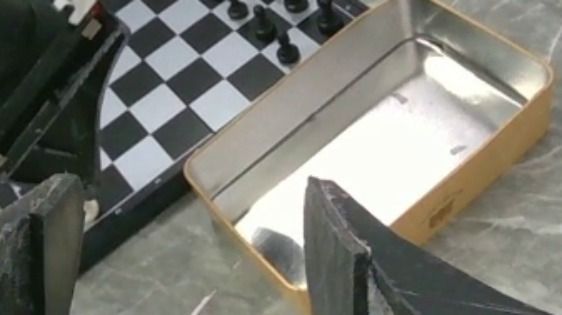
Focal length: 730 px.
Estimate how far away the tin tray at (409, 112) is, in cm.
43.3
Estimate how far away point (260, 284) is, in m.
0.419
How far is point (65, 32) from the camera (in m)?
0.339
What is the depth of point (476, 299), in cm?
8.2
